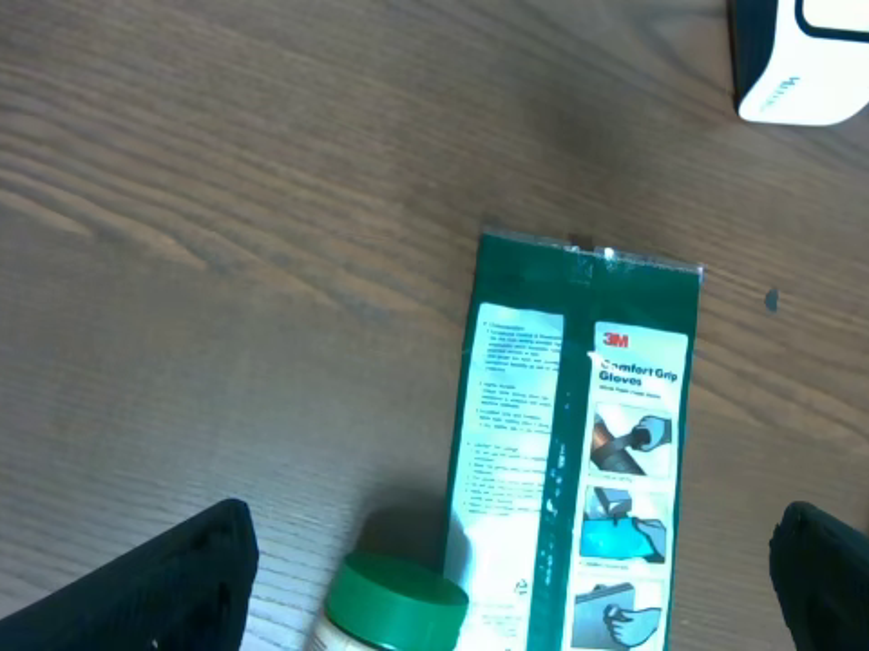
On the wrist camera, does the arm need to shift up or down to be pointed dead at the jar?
down
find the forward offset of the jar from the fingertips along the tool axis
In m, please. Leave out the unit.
0.104
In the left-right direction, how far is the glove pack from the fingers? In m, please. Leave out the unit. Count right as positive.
0.041
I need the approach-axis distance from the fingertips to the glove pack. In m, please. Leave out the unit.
0.201
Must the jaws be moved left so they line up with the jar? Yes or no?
yes
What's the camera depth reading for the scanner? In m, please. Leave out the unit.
0.347
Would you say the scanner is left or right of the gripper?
right
